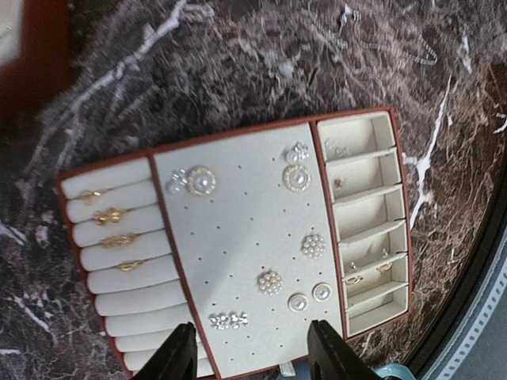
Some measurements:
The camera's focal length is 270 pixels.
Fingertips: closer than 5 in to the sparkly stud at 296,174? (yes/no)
Yes.
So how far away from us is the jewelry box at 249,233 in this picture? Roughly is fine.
That's 6 in.
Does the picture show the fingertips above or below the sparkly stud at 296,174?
The fingertips appear below the sparkly stud at 296,174 in the picture.
